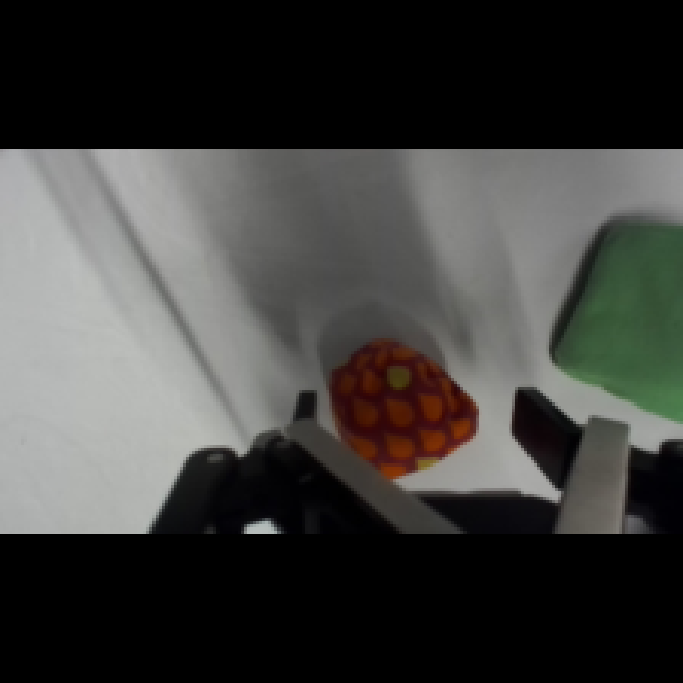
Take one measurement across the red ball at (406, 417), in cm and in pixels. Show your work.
Actual size ≈ 6.0 cm
Edge pixels: (348, 359), (446, 456)
Size in pixels = sqrt((446 - 348)^2 + (456 - 359)^2) = 138 px
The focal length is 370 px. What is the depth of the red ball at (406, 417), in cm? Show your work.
Distance = focal length * actual size / size in pixels = 370 * 6.0 / 138 = 16.1 cm
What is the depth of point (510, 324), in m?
0.19
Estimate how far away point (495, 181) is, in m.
0.17
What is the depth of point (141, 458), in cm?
21.9
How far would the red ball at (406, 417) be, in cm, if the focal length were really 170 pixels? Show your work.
Distance = focal length * actual size / size in pixels = 170 * 6.0 / 138 = 7.4 cm
